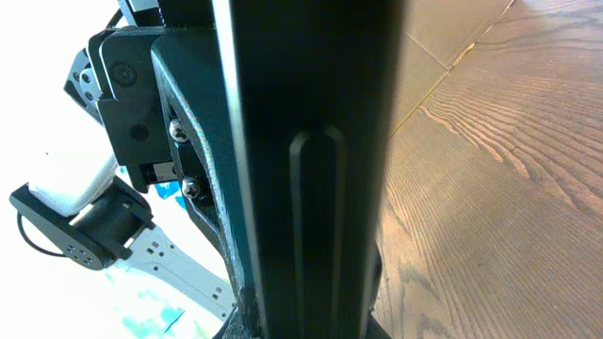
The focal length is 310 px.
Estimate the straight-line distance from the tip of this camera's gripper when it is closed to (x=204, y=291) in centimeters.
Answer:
37.9

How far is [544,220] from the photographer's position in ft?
1.084

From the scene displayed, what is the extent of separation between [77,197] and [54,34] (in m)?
0.855

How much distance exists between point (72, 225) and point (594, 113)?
2.044 ft

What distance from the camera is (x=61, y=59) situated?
0.913 meters

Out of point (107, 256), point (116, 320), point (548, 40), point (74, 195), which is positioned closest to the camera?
point (74, 195)

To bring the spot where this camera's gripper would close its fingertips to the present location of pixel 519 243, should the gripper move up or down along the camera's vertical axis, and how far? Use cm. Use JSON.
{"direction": "down", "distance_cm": 5.0}

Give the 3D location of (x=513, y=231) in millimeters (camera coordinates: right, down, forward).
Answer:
(252, 74, 355)

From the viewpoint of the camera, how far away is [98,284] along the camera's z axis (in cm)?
122.5

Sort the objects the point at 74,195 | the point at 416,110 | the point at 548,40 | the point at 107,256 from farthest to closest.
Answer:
the point at 416,110 > the point at 548,40 > the point at 107,256 > the point at 74,195

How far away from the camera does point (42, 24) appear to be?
2.904ft

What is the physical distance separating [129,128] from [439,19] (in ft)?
2.800

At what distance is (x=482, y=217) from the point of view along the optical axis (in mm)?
408

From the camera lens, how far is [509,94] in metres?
0.516

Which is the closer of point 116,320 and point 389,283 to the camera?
point 389,283

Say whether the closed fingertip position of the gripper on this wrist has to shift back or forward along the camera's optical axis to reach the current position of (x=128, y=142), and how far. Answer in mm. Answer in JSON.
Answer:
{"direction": "forward", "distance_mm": 37}

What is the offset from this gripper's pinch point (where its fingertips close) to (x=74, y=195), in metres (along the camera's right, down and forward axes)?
(-0.241, -0.005, 0.231)

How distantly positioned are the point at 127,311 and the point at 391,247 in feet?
3.977

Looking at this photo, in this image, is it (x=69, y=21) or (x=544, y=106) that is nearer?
(x=544, y=106)

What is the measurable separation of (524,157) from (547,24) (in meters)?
0.313

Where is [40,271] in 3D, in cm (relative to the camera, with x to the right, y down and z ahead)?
(-104.1, 41.8, 121.8)

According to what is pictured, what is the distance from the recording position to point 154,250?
404 millimetres

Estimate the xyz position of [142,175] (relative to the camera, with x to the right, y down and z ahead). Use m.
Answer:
(-0.075, 0.004, 0.146)

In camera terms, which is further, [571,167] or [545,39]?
[545,39]

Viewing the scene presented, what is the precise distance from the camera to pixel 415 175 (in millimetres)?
631

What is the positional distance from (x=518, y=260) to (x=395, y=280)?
197 mm

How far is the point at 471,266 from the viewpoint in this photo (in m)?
0.377
